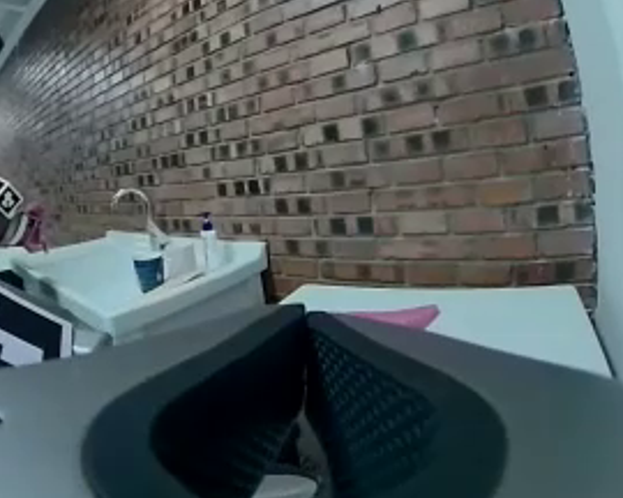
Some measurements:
**Question:** What distance is the point at (114, 206) from the camera at?
**Answer:** ~60.7 inches

**Question:** What's the distance from my viewpoint to the point at (160, 217)?
**Answer:** ~52.6 inches

**Question:** For the point at (35, 56) and the point at (197, 252), which is farther from the camera?
**Answer:** The point at (35, 56)

**Question:** distance camera the point at (248, 88)
**Answer:** ~36.9 inches

